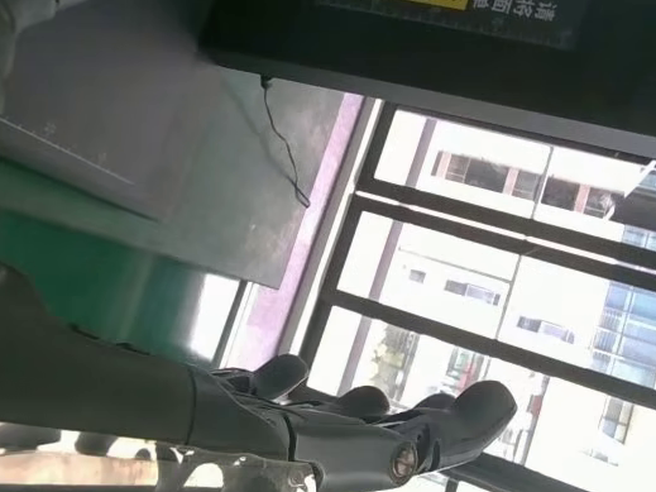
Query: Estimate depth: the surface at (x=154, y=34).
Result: The camera is 354 mm from the surface at (x=154, y=34).
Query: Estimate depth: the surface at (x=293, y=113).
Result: The camera is 570 mm from the surface at (x=293, y=113).
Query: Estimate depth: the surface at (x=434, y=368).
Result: The camera is 1609 mm from the surface at (x=434, y=368).
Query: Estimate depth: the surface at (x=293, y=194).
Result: The camera is 628 mm from the surface at (x=293, y=194).
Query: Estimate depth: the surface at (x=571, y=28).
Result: The camera is 322 mm from the surface at (x=571, y=28).
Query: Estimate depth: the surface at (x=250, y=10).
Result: The camera is 387 mm from the surface at (x=250, y=10).
